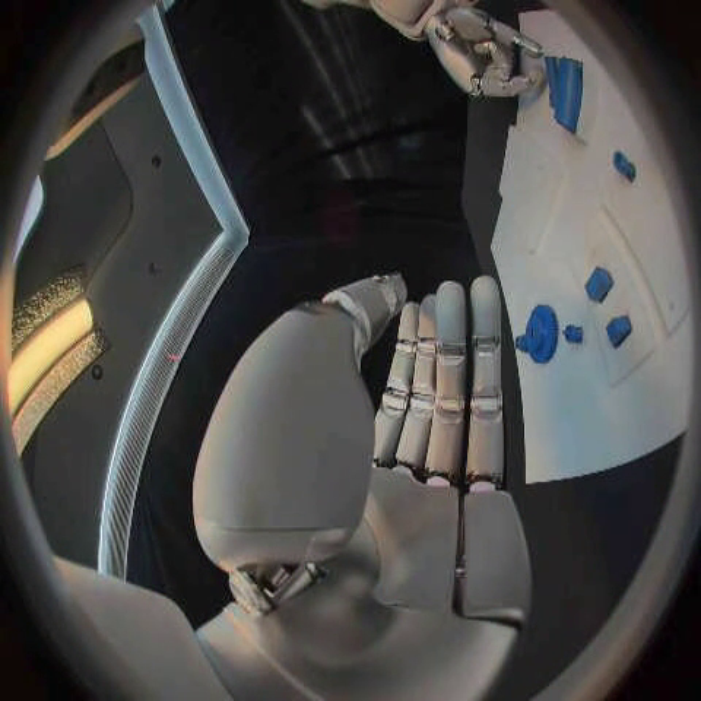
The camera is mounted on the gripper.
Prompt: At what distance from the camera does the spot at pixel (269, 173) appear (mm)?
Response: 1092 mm, roughly.

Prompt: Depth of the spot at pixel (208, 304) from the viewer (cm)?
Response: Somewhere near 119.6 cm.

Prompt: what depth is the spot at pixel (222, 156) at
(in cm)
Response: I'd estimate 111.3 cm.

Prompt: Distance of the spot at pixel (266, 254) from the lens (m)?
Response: Close to 1.218 m.

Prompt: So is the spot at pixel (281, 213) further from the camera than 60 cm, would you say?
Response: Yes.

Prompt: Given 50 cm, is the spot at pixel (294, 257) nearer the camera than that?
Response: No.

